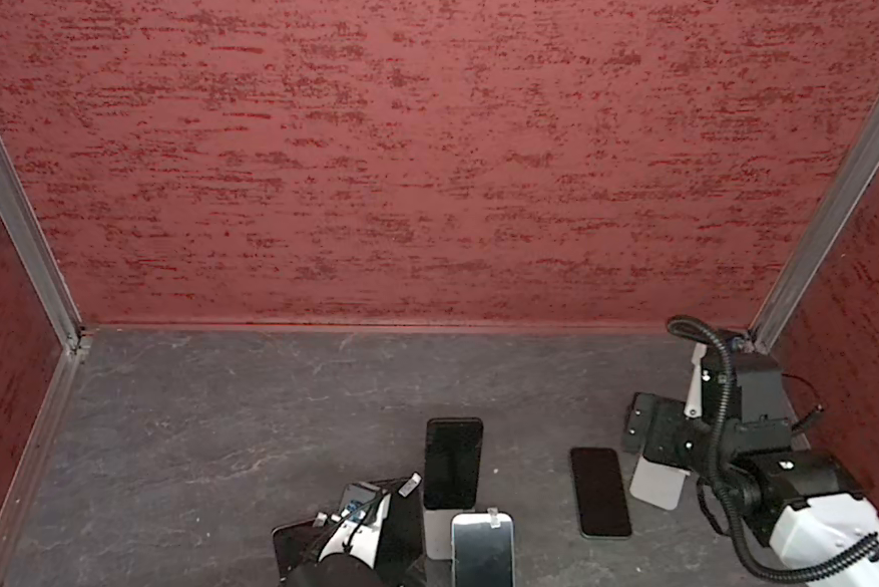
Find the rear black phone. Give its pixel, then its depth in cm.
(453, 459), 109.4 cm
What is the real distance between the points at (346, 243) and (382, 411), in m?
0.27
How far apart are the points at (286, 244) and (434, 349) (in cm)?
29.7
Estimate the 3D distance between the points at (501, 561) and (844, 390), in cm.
61.7
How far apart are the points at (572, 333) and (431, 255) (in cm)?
28.9
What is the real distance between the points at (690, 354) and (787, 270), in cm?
19.5
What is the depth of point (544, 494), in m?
1.04
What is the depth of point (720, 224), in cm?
110.3
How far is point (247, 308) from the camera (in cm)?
124.3
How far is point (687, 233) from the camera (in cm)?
111.4
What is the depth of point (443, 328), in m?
1.27
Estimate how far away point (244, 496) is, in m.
1.03
